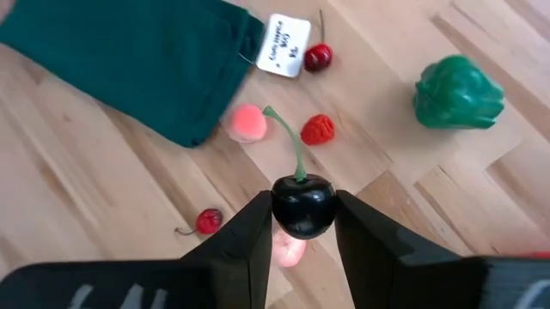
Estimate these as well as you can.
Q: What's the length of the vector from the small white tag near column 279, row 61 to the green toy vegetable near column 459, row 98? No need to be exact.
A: Approximately 133 millimeters
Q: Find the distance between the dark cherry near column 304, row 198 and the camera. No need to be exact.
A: Approximately 96 millimeters
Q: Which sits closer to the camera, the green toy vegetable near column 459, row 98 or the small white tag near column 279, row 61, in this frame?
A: The green toy vegetable
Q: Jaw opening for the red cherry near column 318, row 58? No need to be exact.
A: Approximately 21 millimeters
